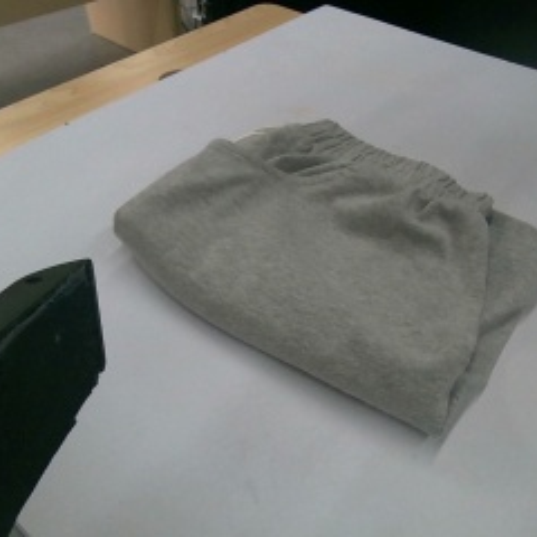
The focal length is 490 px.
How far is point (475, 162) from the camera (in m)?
0.40
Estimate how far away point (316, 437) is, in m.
0.24
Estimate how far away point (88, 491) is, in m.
0.21
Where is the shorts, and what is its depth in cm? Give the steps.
Location: (341, 258)
Opposite edges: (170, 170), (506, 339)
Apparent span = √((506 − 170)² + (339 − 170)²) = 376 px
True span ≈ 22.5 cm
Distance from the camera = focal length × true span ÷ apparent span = 490 × 22.5 ÷ 376 = 29.3 cm
